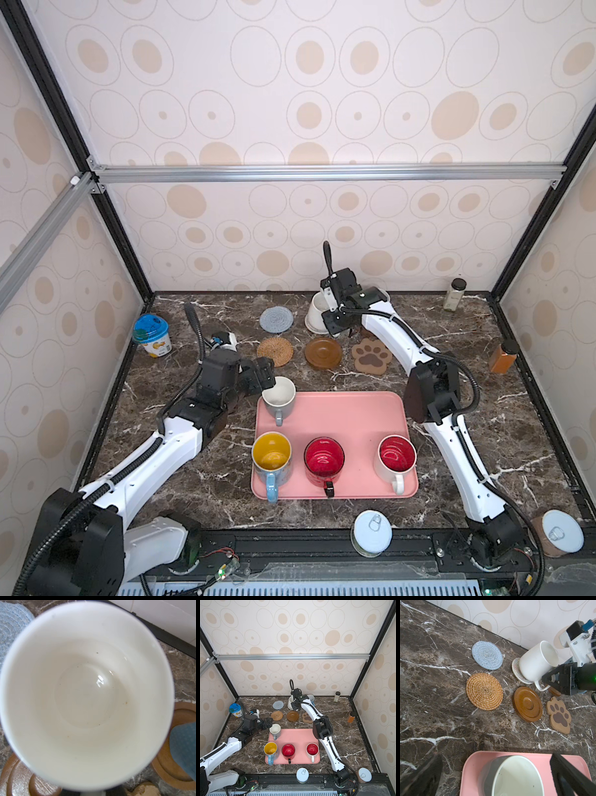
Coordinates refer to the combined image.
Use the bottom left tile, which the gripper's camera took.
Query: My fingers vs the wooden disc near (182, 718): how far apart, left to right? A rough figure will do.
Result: Right 13 centimetres.
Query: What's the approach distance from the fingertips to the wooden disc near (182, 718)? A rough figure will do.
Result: 6 centimetres.
